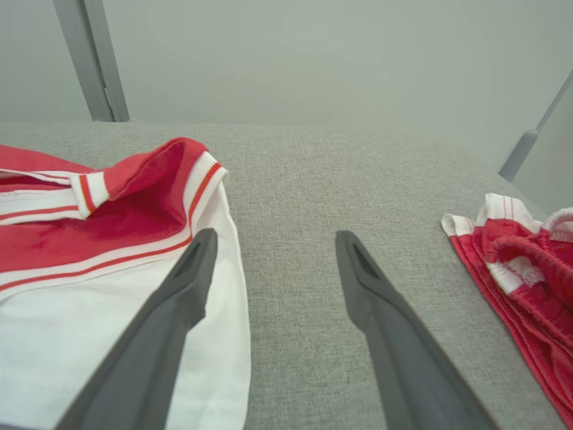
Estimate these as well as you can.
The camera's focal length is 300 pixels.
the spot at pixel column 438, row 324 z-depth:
6.6 inches
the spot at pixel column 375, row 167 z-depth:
11.4 inches
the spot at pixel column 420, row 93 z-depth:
25.4 inches
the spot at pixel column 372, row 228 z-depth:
8.6 inches
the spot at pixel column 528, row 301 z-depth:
6.5 inches
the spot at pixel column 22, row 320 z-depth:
4.8 inches
